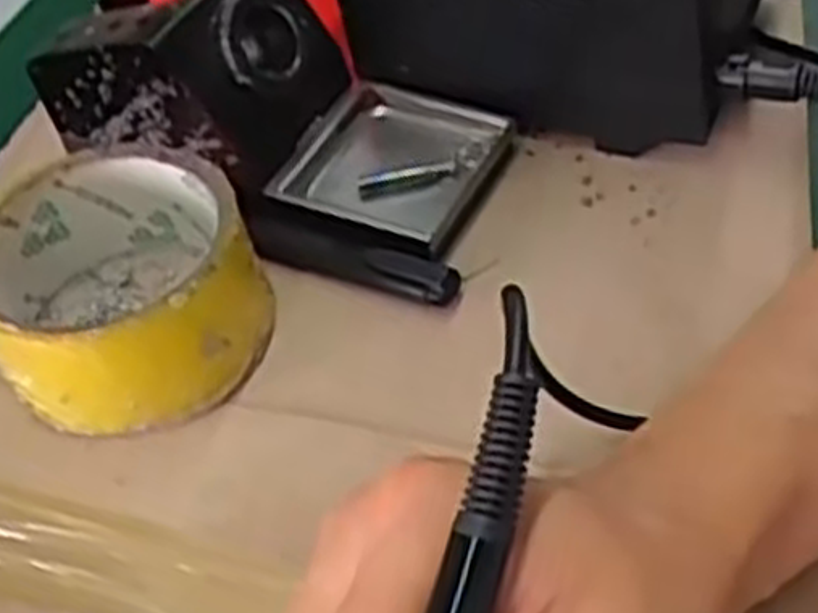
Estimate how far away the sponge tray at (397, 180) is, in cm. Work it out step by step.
Edge pixels: (249, 217), (461, 275)
Real size ≈ 7.9 cm
Size in the image = √((461 − 249)² + (275 − 217)²) = 220 px
Focal length ≈ 1240 px
Depth = focal length × real size / size in the image = 1240 × 7.9 / 220 = 44.5 cm
